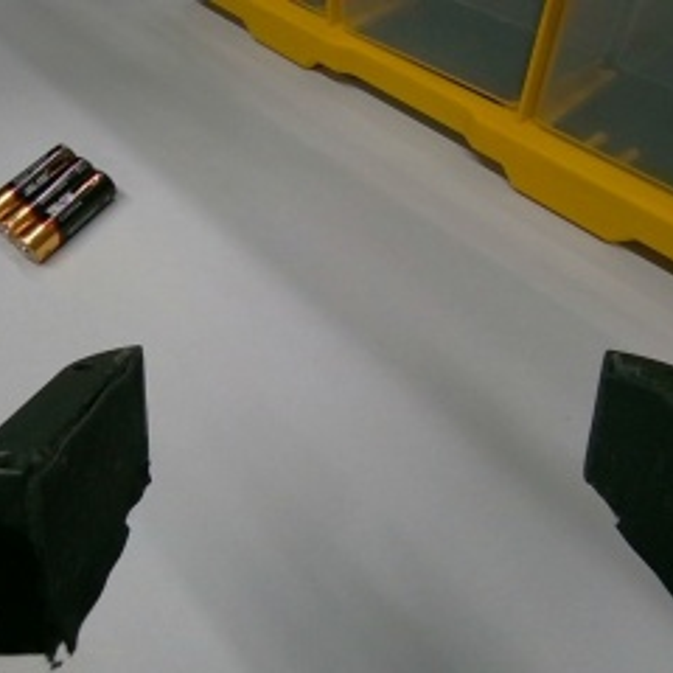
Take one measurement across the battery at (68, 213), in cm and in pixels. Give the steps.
Actual size: about 4.9 cm
Edges: (25, 253), (108, 177)
Size in the image = sqrt((108 - 25)^2 + (253 - 177)^2) = 113 px
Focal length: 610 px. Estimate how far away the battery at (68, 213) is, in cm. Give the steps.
Depth = focal length * actual size / size in the image = 610 * 4.9 / 113 = 26.5 cm
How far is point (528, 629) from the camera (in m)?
0.163
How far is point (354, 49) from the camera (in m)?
0.303
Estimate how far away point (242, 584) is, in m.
0.174
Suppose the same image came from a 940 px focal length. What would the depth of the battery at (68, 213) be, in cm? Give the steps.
Depth = focal length * actual size / size in the image = 940 * 4.9 / 113 = 40.8 cm
